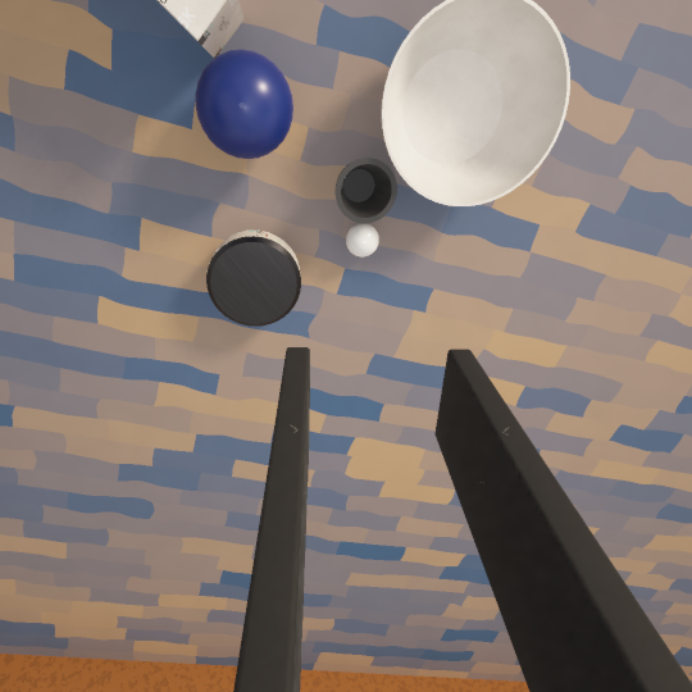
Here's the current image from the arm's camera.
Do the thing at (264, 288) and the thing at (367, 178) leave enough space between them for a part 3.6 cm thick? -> Yes
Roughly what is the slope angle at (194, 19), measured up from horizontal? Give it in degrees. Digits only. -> 0
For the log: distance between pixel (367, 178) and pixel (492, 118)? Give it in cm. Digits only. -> 11.9
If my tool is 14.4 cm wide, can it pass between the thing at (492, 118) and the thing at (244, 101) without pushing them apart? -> No
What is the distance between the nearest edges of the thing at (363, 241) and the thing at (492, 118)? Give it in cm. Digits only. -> 5.1
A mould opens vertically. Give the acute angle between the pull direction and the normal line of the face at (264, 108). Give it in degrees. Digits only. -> 26
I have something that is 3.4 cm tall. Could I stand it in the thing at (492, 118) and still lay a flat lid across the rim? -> Yes
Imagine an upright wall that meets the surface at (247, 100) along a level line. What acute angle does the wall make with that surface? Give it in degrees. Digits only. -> 81
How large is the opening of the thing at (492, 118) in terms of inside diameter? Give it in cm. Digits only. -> 13.9
